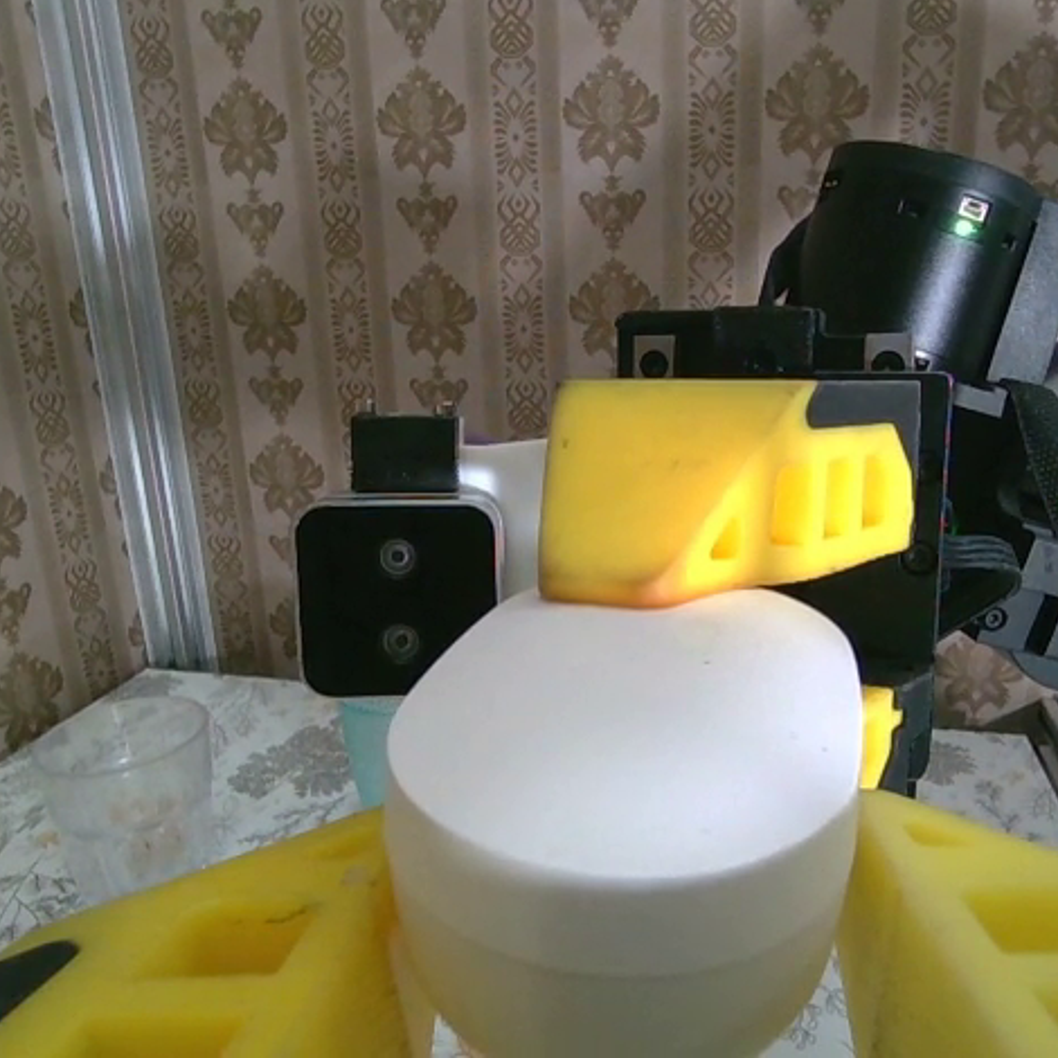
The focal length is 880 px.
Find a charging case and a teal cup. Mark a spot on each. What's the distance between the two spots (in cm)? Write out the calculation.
Charging case: at (622, 793), depth ≈ 6.5 cm
Teal cup: at (368, 719), depth ≈ 47.1 cm
Difference in the image plane ≈ 16.2 cm
Depth difference = 47.1 - 6.5 = 40.6 cm
Total distance = √(difference in the image plane² + depth difference²) = √(16.2² + 40.6²) = 43.7 cm
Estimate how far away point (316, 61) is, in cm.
63.5
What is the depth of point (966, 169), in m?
0.211
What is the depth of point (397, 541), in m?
0.176
